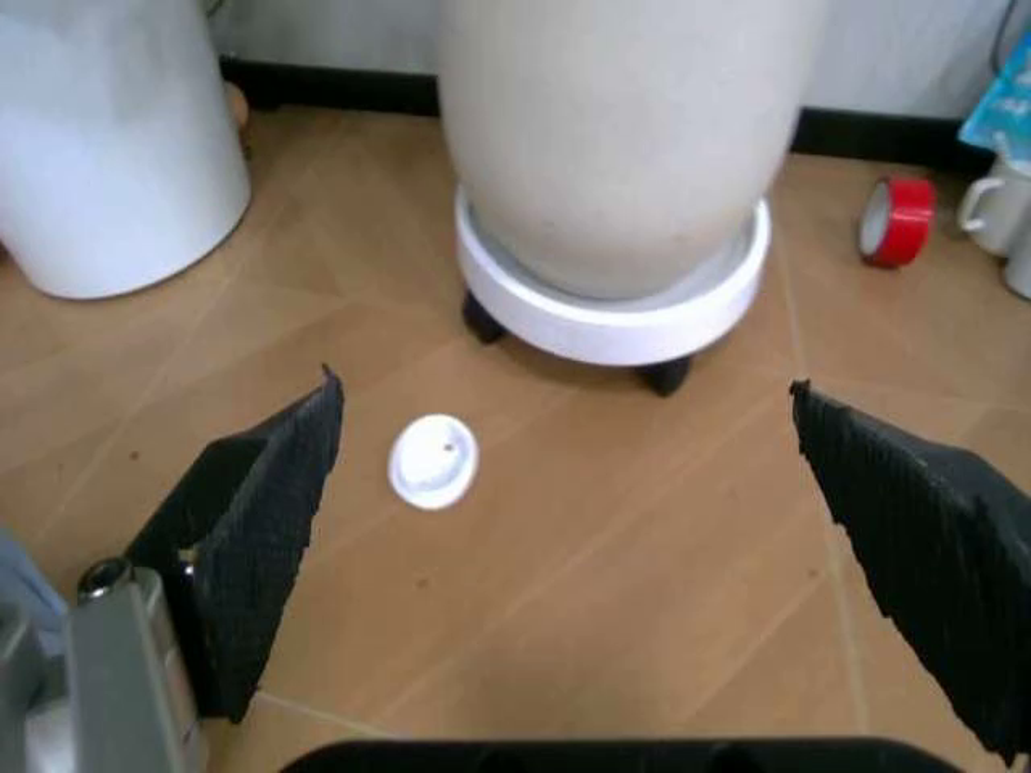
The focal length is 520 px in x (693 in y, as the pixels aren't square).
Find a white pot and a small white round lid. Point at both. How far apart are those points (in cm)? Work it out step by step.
White pot: pixel (621, 145), depth ≈ 44.1 cm
Small white round lid: pixel (434, 461), depth ≈ 57.9 cm
Gap across the image ≈ 28.0 cm
Depth gap = 57.9 − 44.1 = 13.8 cm
Total distance = √(gap across the image² + depth gap²) = √(28.0² + 13.8²) = 31.2 cm
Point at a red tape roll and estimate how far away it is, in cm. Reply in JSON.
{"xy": [894, 218], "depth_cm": 69.9}
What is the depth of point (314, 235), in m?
0.831
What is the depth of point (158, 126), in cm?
68.7
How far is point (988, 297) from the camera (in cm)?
71.3
